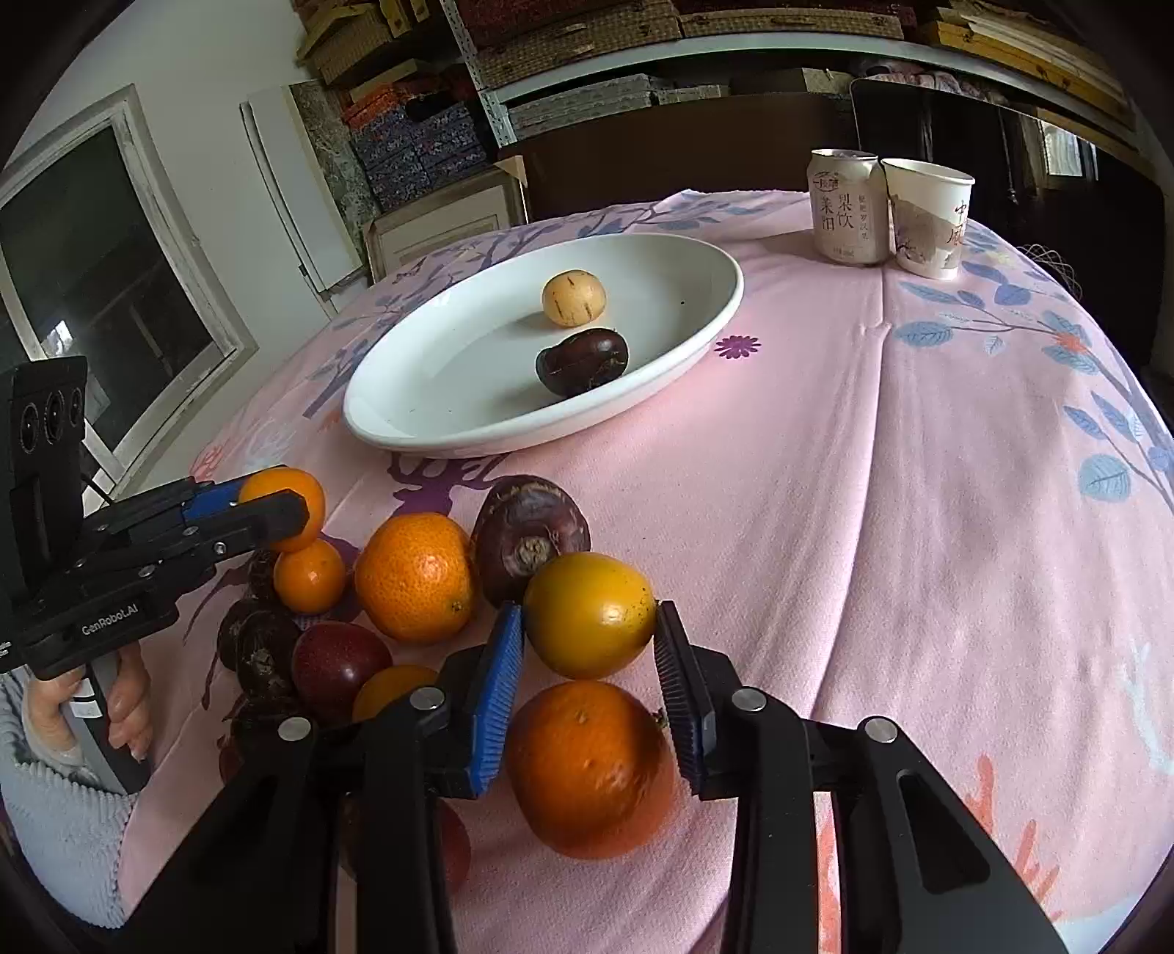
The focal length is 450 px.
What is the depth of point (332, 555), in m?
0.179
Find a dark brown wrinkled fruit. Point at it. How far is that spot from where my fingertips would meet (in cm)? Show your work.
Where the fingertips would meet: at (594, 625), depth: about 12.9 cm
Dark brown wrinkled fruit: at (527, 521), depth: about 13.6 cm
Ahead = object depth - fingertip depth = 13.6 - 12.9 = 0.7 cm
Right of the fingertips: about -2.0 cm
Down from the fingertips: about -3.0 cm
Total distance = sqrt(ahead^2 + right^2 + down^2) = sqrt(0.7^2 + (-2.0)^2 + (-3.0)^2) = 3.7 cm
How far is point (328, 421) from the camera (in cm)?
32.0
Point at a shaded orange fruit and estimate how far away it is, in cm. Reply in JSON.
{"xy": [588, 759], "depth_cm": 8.1}
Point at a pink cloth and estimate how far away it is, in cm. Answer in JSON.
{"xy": [902, 494], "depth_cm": 13.8}
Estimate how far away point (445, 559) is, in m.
0.139
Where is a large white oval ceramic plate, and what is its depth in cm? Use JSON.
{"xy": [450, 382], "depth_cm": 27.4}
